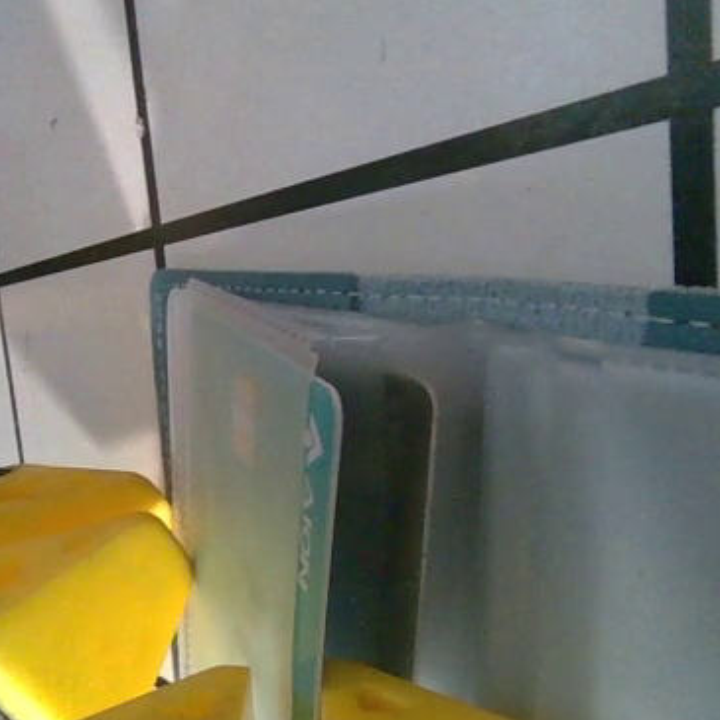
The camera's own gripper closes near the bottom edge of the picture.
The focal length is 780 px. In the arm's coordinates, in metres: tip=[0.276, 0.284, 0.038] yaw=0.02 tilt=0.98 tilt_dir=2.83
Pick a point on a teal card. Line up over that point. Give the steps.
Teal card: pixel (320, 466)
Where the gripper would land: (279, 704)
Offset right in the image ≈ 0.013 m
Offset up in the image ≈ 0.032 m
Image right, in the arm's axes = (cos(yaw), sin(yaw)) = (cos(0.02), sin(0.02)) = (1.000, 0.020)
Image up, in the arm's axes = (-sin(yaw), cos(yaw)) = (-0.020, 1.000)
Move = offset right × image right + offset up × image up = 0.013 × (1.000, 0.020) + 0.032 × (-0.020, 1.000) = (0.012, 0.032) m
Goal = tip + move = (0.276, 0.284) + (0.012, 0.032) = (0.288, 0.316) m
Length of the move = √(0.012² + 0.032²) = 0.034 m
Lined up before the move (within 0.02 m)? 0.034 ≥ 0.02, so no
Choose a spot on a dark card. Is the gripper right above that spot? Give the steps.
Dark card: pixel (391, 507)
Where the gripper would land: (279, 704)
Offset right in the image ≈ 0.001 m
Offset up in the image ≈ 0.021 m
Image right, in the arm's axes = (cos(yaw), sin(yaw)) = (cos(0.02), sin(0.02)) = (1.000, 0.020)
Image up, in the arm's axes = (-sin(yaw), cos(yaw)) = (-0.020, 1.000)
Move = offset right × image right + offset up × image up = 0.001 × (1.000, 0.020) + 0.021 × (-0.020, 1.000) = (0.001, 0.021) m
Goal = tip + move = (0.276, 0.284) + (0.001, 0.021) = (0.277, 0.305) m
Length of the move = √(0.001² + 0.021²) = 0.021 m
Lined up (within 0.02 m)? 0.021 ≥ 0.02, so no
